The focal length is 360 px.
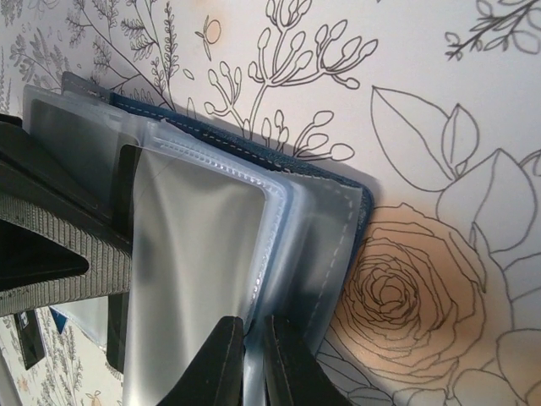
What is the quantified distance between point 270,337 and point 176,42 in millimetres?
98

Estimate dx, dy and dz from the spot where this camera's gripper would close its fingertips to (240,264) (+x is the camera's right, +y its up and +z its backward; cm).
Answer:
(-0.5, 1.8, -0.3)

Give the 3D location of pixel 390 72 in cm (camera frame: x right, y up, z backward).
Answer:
(2.5, 2.7, -7.7)

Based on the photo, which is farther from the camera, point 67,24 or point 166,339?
point 67,24

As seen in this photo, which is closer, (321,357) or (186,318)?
(321,357)

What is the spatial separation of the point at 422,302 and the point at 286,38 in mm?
70

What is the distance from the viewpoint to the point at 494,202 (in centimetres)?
6.7

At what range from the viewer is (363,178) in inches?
3.24

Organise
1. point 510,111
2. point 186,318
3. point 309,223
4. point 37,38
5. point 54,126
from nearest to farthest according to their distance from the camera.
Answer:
point 510,111 < point 309,223 < point 186,318 < point 54,126 < point 37,38

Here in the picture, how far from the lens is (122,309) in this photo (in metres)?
0.13

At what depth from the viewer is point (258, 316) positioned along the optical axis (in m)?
0.10

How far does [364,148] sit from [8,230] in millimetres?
125

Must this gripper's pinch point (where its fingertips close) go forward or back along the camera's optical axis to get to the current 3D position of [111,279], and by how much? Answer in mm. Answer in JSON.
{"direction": "forward", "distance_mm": 21}

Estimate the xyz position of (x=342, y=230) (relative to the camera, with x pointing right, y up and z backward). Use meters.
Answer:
(0.017, -0.006, -0.086)

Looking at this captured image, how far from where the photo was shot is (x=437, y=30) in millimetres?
71

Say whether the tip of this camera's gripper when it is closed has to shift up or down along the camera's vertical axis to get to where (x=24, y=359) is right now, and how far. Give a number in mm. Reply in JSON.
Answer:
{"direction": "down", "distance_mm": 82}

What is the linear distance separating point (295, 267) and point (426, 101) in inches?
1.89

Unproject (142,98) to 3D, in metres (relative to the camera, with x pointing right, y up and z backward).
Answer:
(-0.049, 0.040, -0.136)

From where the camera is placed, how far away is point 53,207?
0.359 feet

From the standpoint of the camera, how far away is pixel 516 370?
0.217ft

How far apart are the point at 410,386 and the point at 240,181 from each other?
6.2 centimetres

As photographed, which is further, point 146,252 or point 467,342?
point 146,252

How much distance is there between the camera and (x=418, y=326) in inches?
3.01

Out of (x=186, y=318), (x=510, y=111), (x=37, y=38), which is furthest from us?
(x=37, y=38)

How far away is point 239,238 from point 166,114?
0.06 m

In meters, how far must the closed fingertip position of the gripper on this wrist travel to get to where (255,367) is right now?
0.01

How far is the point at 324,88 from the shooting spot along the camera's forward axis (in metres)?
0.09
